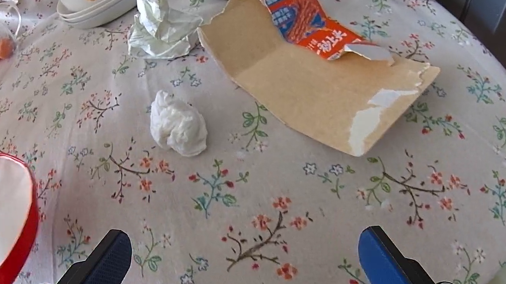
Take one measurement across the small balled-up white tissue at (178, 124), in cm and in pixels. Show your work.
Physical size: about 3.7 cm
Opposite edges: (167, 148), (189, 104)
Size in the image = sqrt((189 - 167)^2 + (148 - 104)^2) = 49 px
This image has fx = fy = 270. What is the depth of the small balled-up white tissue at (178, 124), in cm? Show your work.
Distance = focal length * physical size / size in the image = 270 * 3.7 / 49 = 20.4 cm
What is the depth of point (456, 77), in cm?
19.8
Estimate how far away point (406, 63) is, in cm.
19.6
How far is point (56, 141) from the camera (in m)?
0.23
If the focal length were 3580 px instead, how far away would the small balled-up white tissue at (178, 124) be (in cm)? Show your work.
Distance = focal length * physical size / size in the image = 3580 * 3.7 / 49 = 270.3 cm
